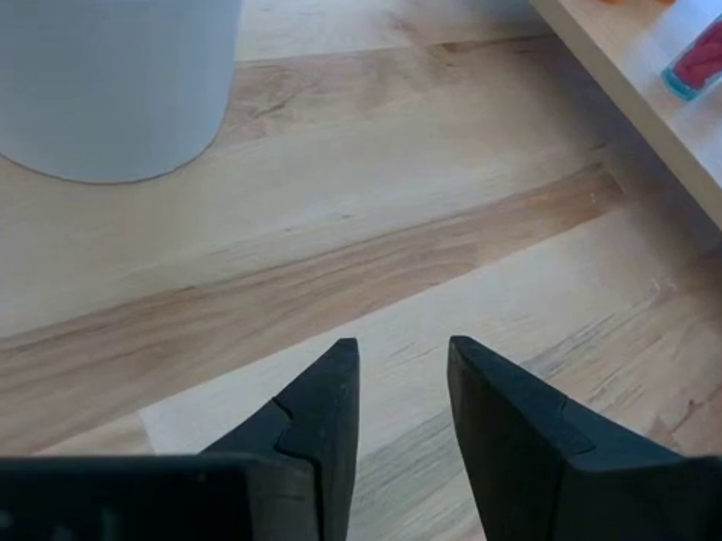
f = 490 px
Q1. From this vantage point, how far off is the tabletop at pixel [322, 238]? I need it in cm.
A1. 18.7 cm

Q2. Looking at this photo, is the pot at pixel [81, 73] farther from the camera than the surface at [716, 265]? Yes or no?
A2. no

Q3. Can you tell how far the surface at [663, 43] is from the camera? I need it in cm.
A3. 27.0 cm

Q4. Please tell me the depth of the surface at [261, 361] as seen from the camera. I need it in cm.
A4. 15.8 cm

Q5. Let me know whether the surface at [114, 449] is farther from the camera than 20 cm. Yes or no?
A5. no

